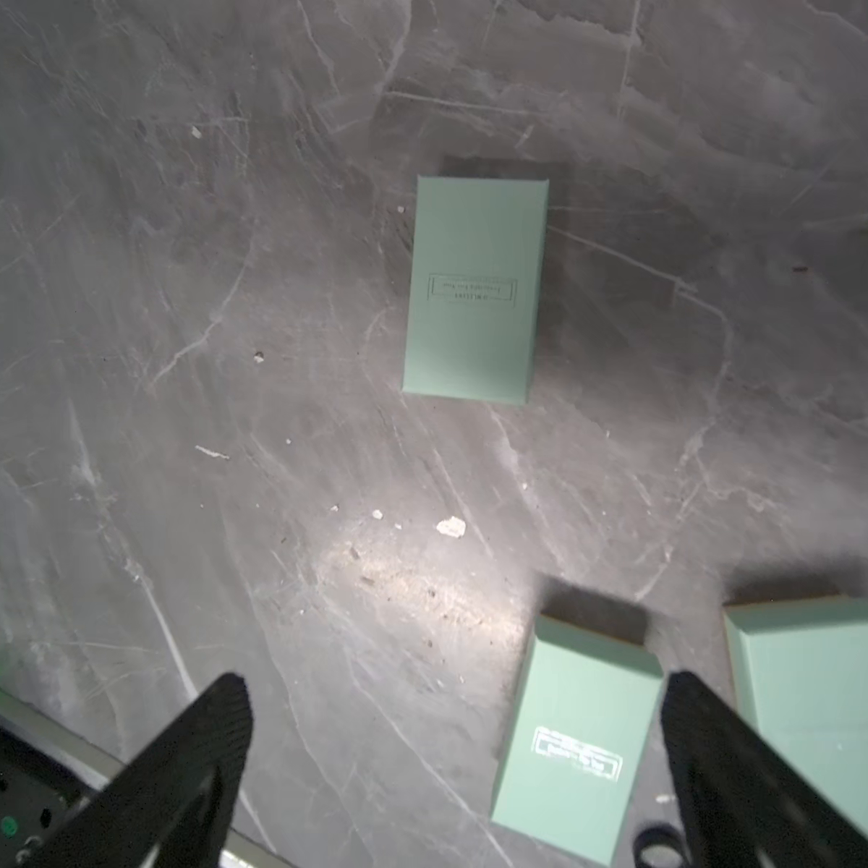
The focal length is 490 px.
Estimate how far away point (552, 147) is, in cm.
20.6
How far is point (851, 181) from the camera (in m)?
0.187
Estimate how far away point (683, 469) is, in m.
0.206
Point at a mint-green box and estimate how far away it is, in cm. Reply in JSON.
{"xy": [591, 679], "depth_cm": 19.2}
